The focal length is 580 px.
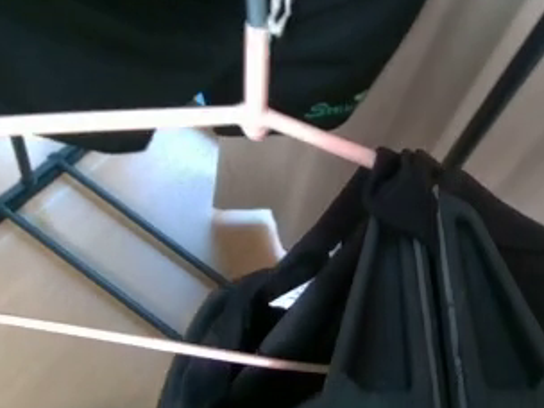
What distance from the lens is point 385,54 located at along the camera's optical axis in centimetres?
76.5

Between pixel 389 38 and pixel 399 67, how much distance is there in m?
0.13

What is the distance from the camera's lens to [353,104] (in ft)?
2.94

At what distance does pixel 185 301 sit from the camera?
137.4 centimetres

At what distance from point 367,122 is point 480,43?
0.29 meters

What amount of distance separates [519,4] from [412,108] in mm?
263

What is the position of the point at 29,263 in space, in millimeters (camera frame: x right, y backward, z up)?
(-513, -1368, -133)

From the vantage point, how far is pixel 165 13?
0.59 meters

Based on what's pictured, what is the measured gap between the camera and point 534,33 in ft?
1.32

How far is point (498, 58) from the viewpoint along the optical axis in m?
0.70

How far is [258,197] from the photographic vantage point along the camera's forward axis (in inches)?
56.24

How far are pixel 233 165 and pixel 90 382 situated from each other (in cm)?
55.8

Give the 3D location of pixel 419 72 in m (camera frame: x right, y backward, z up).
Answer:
(0.215, -0.824, 0.191)

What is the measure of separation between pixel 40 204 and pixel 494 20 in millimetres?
1114

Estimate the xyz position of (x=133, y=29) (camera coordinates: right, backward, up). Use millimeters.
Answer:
(-128, -601, 168)

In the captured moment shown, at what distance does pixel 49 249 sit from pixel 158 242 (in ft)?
0.75

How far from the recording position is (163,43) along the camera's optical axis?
630mm

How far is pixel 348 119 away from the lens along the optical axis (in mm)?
927

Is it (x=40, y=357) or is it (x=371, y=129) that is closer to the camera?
(x=371, y=129)
